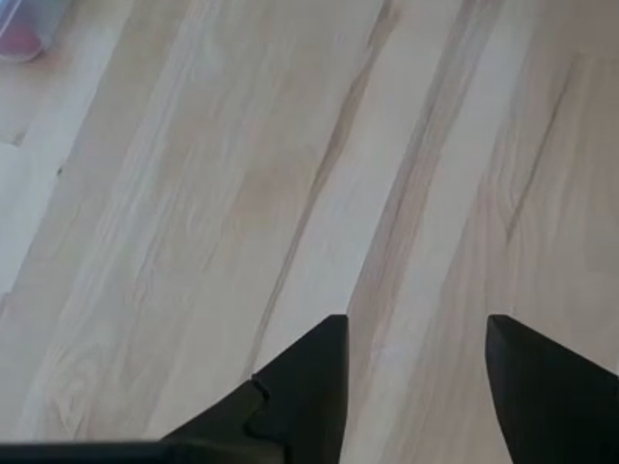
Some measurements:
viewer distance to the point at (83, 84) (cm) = 39.2
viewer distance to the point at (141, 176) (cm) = 35.6
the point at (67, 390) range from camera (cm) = 34.1
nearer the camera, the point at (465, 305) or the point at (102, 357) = point at (465, 305)
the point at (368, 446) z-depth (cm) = 26.4
